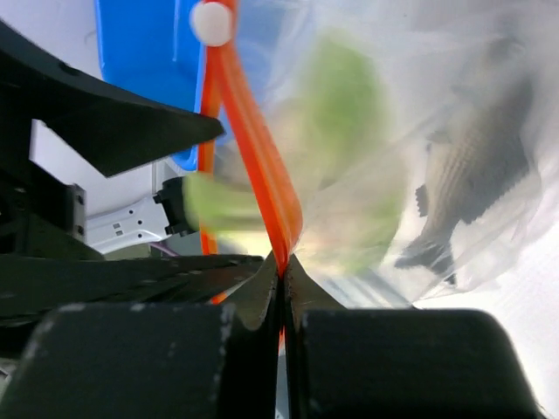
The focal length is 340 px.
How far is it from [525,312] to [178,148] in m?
0.355

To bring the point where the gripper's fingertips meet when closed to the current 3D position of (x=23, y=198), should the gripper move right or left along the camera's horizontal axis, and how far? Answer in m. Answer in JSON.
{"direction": "left", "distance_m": 0.110}

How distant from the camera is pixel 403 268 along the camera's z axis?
0.361 metres

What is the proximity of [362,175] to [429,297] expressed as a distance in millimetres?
155

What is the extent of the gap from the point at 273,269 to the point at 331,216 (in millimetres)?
263

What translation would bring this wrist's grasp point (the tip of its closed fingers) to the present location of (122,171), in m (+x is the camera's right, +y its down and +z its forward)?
(-0.097, -0.041, 0.066)

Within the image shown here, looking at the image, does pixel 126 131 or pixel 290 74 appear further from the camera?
pixel 290 74

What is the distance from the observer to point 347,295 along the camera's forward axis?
0.401 m

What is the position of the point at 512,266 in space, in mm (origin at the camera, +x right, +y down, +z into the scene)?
(226, 55, 308)

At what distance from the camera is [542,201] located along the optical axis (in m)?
0.273

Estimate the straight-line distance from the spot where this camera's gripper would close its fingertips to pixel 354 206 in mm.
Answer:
228

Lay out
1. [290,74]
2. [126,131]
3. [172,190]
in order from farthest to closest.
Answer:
[172,190], [290,74], [126,131]

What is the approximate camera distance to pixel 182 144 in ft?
0.694

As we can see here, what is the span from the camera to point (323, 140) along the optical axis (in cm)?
36.6

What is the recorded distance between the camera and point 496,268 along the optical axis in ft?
1.041

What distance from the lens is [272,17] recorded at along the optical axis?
385 millimetres

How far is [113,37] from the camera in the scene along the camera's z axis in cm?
51.4

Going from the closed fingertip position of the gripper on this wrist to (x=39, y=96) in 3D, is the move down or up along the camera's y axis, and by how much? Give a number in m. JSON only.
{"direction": "up", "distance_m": 0.071}

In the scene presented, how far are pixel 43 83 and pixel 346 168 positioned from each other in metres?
0.276

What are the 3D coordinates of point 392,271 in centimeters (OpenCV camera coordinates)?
(13.1, 6.9, 36.8)

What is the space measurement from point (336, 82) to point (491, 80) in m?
0.142

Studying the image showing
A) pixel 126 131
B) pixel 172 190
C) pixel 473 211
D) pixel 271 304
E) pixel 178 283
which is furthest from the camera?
pixel 172 190

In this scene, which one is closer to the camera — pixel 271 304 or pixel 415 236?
pixel 271 304

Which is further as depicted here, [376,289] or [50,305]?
[376,289]

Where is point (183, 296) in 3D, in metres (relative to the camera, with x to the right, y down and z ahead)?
(-0.042, 0.041, 0.155)

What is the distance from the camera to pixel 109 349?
1.16 inches

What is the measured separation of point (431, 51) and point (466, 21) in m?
0.033
